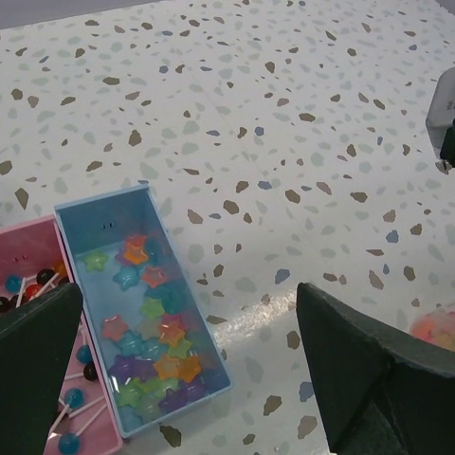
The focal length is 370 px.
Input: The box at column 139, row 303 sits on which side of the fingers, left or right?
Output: left
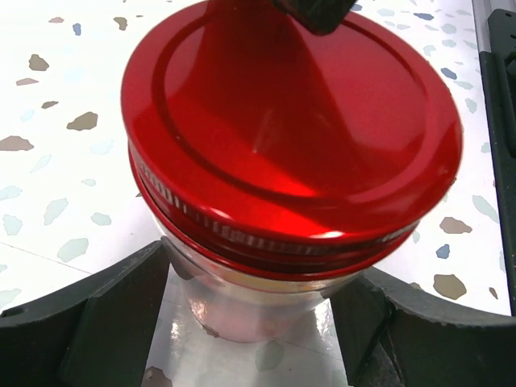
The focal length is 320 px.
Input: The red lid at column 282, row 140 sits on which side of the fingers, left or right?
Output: right
